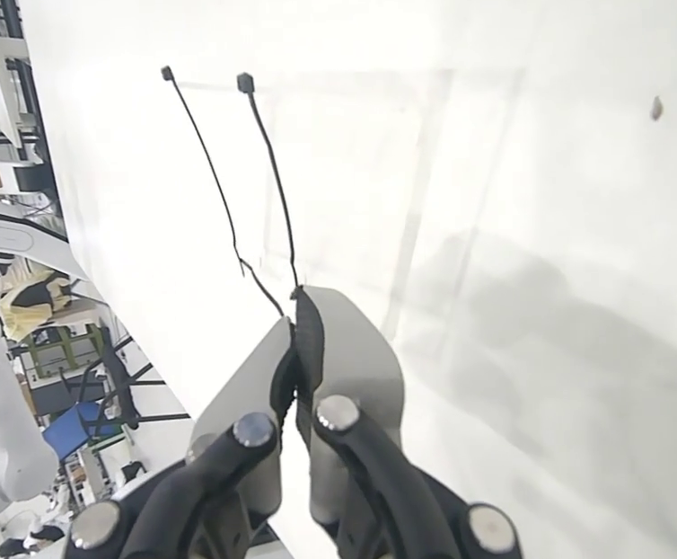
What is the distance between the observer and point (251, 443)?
0.253ft

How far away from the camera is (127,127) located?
13.68 inches

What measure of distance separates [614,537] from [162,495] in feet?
0.370

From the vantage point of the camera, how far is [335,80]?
0.151 metres

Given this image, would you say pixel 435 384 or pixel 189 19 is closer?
pixel 435 384

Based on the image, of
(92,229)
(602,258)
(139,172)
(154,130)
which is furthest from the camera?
(92,229)

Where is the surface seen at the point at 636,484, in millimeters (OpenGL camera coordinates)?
(72, -50, -95)

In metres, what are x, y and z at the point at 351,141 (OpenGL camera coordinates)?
(0.004, 0.049, -0.151)

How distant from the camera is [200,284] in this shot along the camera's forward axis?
0.305 m

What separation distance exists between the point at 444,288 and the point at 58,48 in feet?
1.734

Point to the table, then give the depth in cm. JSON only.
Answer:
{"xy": [621, 137], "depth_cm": 8.9}

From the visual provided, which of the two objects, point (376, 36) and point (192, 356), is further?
point (192, 356)

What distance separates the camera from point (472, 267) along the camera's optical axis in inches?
4.77

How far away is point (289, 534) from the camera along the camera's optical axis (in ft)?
0.849

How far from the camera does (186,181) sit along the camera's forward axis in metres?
0.283

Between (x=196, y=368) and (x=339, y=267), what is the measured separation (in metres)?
0.244

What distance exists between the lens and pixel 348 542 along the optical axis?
0.262 feet

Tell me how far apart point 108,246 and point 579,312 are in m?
0.566
